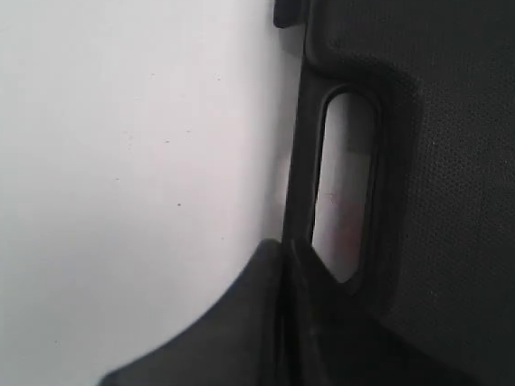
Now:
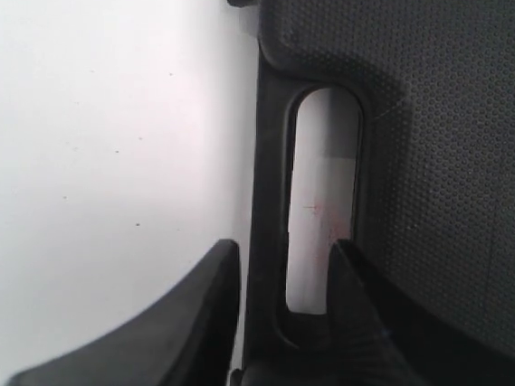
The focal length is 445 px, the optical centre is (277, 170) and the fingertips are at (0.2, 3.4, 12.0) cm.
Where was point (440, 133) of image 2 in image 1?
[443, 119]
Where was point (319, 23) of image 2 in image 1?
[357, 31]
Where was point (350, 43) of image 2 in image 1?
[379, 48]
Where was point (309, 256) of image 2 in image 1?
[328, 234]
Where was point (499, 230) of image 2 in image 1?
[487, 195]
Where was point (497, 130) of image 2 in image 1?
[486, 116]
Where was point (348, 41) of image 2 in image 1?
[378, 45]
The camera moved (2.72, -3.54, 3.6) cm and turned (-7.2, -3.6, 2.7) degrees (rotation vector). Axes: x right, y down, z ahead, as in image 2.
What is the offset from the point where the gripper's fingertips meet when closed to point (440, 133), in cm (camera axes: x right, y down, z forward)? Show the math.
Match in image 1: (443, 119)
Lens distortion: small
With the camera's turn undone = (443, 119) rotated by (7.2, 3.6, -2.7) degrees = (476, 50)
Parallax in y = 50 - 133 = -83 px
Pixels from centre = 50 - 170 = -120 px
Depth = (focal length * move down - pixels from centre * move ahead) / parallax = (445 * (-3.54) - (-120) * 3.6) / (-83) = (-1575.3 - (-432)) / (-83) = -1143.3 / (-83) = 13.8 cm
Right of the camera = (x - centre x) * depth / focal length = (440 - 277) * 13.8 / 445 = 5.1 cm
Down from the camera = (y - centre y) * depth / focal length = (133 - 170) * 13.8 / 445 = -1.1 cm
From the fingertips = (right, down, depth) - fingertips = (5.1, -1.1, 13.8) - (0.2, 3.4, 12.0) = (4.9, -4.5, 1.8) cm
Would the fingertips close on that exact spot? no
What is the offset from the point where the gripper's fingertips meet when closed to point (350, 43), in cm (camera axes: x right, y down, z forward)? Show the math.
Match in image 1: (379, 48)
Lens distortion: small
With the camera's turn undone = (379, 48) rotated by (7.2, 3.6, -2.7) degrees = (407, -23)
Parallax in y = -23 - 43 = -66 px
Pixels from centre = -23 - 170 = -193 px
Depth = (focal length * move down - pixels from centre * move ahead) / parallax = (445 * (-3.54) - (-193) * 3.6) / (-66) = (-1575.3 - (-694.8)) / (-66) = -880.5 / (-66) = 13.3 cm
Right of the camera = (x - centre x) * depth / focal length = (350 - 277) * 13.3 / 445 = 2.2 cm
Down from the camera = (y - centre y) * depth / focal length = (43 - 170) * 13.3 / 445 = -3.8 cm
From the fingertips = (right, down, depth) - fingertips = (2.2, -3.8, 13.3) - (0.2, 3.4, 12.0) = (2.0, -7.2, 1.3) cm
Would the fingertips close on that exact spot? no
